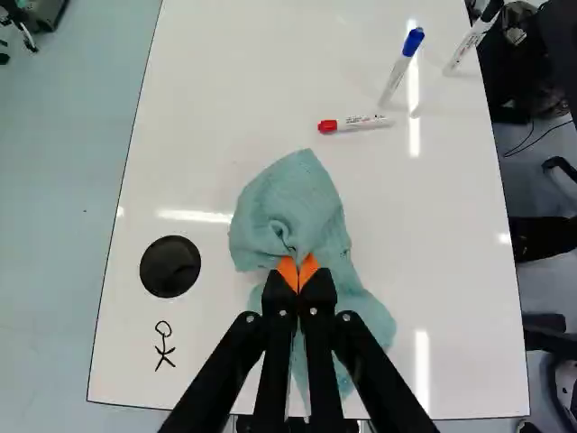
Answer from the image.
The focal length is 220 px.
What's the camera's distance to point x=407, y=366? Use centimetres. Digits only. 28.9
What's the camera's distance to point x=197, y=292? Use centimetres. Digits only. 31.2
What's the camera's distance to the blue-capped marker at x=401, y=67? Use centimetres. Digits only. 28.9
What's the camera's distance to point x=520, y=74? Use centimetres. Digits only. 97.2
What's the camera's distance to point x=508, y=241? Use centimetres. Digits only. 31.7
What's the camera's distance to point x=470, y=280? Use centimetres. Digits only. 30.7
